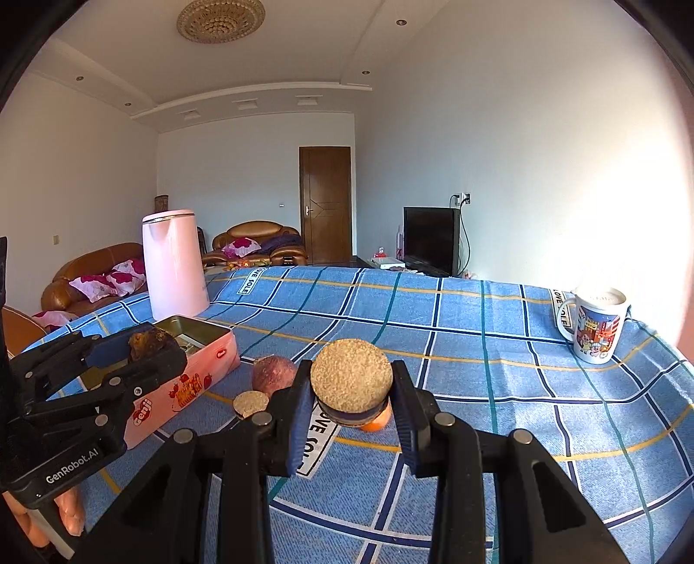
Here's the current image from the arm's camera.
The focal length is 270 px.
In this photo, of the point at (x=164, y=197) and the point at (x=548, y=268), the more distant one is the point at (x=164, y=197).
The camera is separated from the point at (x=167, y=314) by 44.2cm.
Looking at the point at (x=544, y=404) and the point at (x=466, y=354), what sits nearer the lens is the point at (x=544, y=404).
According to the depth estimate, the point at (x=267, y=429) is 7.2cm from the camera.
